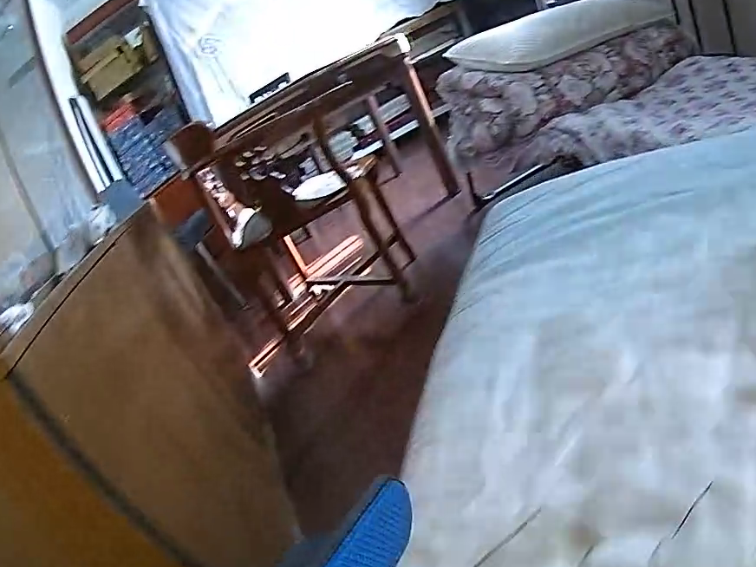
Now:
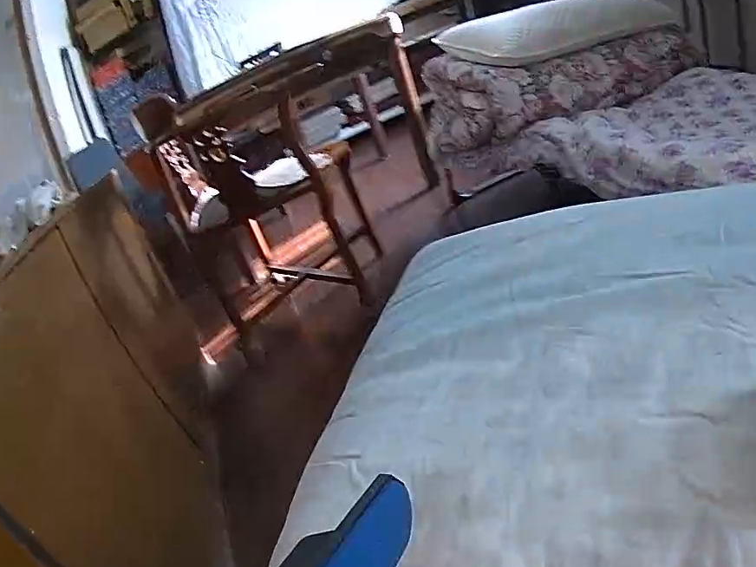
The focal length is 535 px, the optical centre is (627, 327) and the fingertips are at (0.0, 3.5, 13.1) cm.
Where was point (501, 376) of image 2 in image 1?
[589, 262]
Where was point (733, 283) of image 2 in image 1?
[747, 189]
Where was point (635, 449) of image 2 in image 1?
[695, 279]
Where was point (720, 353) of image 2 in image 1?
[742, 227]
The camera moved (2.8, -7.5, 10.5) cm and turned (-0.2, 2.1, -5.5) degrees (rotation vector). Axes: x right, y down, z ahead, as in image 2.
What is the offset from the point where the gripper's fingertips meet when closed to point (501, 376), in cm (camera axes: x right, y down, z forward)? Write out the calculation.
In image 1: (589, 262)
Lens distortion: small
Without the rotation = (589, 262) rotated by (0.2, -2.1, 5.5) degrees = (576, 256)
Shift in y = 256 − 376 = -120 px
Pixels from centre = 256 − 327 = -71 px
Depth = (focal length × move down − pixels from centre × move ahead) / shift = (535 × (-7.5) − (-71) × 10.5) / (-120) = (-4012.5 − (-745.5)) / (-120) = -3267 / (-120) = 27.2 cm
Right of the camera = (x − centre x) × depth / focal length = (501 − 627) × 27.2 / 535 = -6.4 cm
Down from the camera = (y − centre y) × depth / focal length = (376 − 327) × 27.2 / 535 = 2.5 cm
Offset = (right, down, depth) − fingertips = (-6.4, 2.5, 27.2) − (0.0, 3.5, 13.1) = (-6.4, -1.0, 14.1) cm
If I closed now, would that point be between the fingertips? no
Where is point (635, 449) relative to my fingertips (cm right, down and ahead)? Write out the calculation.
In image 1: (695, 279)
Lens distortion: small
Without the rotation = (695, 279) rotated by (0.2, -2.1, 5.5) degrees = (680, 283)
Shift in y = 283 − 449 = -166 px
Pixels from centre = 283 − 327 = -44 px
Depth = (focal length × move down − pixels from centre × move ahead) / shift = (535 × (-7.5) − (-44) × 10.5) / (-166) = (-4012.5 − (-462)) / (-166) = -3550.5 / (-166) = 21.4 cm
Right of the camera = (x − centre x) × depth / focal length = (635 − 627) × 21.4 / 535 = 0.3 cm
Down from the camera = (y − centre y) × depth / focal length = (449 − 327) × 21.4 / 535 = 4.9 cm
Offset = (right, down, depth) − fingertips = (0.3, 4.9, 21.4) − (0.0, 3.5, 13.1) = (0.3, 1.4, 8.3) cm
If I closed now, would that point be between the fingertips? no
